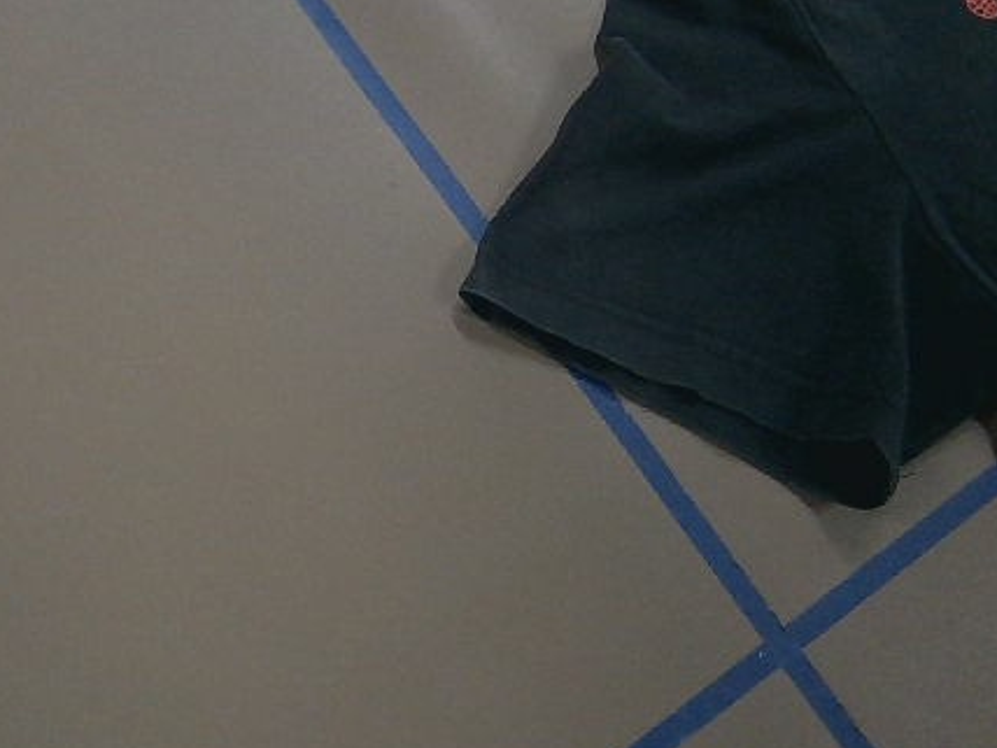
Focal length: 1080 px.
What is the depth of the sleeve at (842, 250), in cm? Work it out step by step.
Actual size ≈ 18.7 cm
Edge pixels: (576, 106), (996, 334)
Size in pixels = √((996 - 576)² + (334 - 106)²) = 478 px
Depth = focal length · actual size / size in pixels = 1080 · 18.7 / 478 = 42.3 cm
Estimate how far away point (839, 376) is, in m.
0.417
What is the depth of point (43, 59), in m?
0.443
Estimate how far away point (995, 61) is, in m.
0.478
